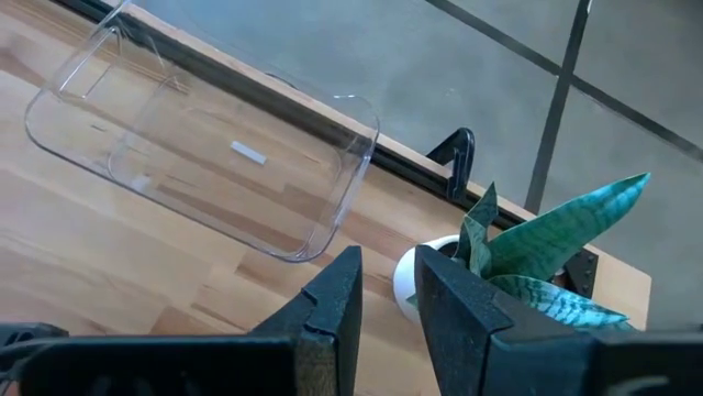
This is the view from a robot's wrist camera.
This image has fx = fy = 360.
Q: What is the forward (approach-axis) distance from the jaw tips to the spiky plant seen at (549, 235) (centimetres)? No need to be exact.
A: Roughly 16 centimetres
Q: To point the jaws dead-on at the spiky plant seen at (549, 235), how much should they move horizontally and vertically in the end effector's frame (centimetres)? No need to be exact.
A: 14 centimetres to the right, 7 centimetres down
